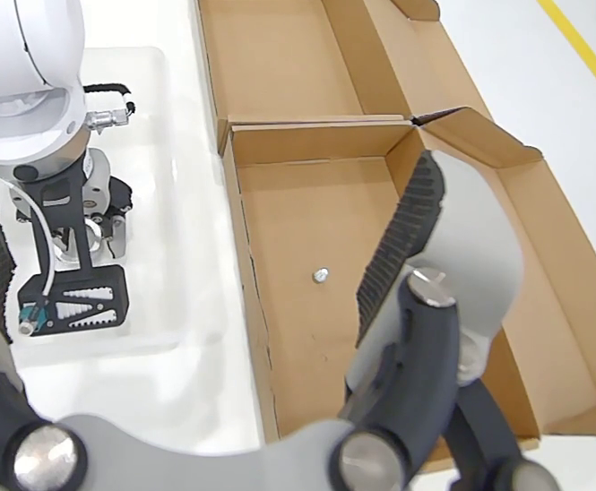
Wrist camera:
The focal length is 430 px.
- What's the range from the camera to the shallow white plastic tray @ [161, 161]? Answer in centimetres. A rough figure will do.
- 47cm.
- Please report the distance between the lens and the surface at [296, 148]. Answer in centimetres. A rough figure will do.
- 49cm.
- Report the depth value at the surface at [394, 15]. Answer in centimetres. A rough figure will do.
- 68cm.
- Okay, the surface at [25, 259] versus the surface at [12, 120]: which one's closer to the camera?
- The surface at [12, 120].
- If I'm looking through this camera, how far away is the surface at [34, 266]? Answer in centimetres. A rough figure will do.
- 39cm.
- Compare the depth of the surface at [151, 342] and the surface at [317, 1]; which is closer to the camera?
- The surface at [151, 342].
